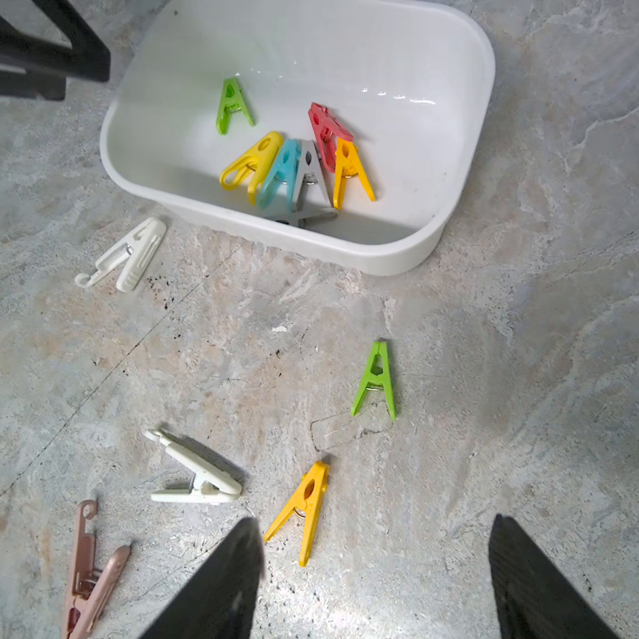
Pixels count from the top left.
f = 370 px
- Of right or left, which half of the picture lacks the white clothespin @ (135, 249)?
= right
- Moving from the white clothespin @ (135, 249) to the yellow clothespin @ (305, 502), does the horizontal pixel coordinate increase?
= yes
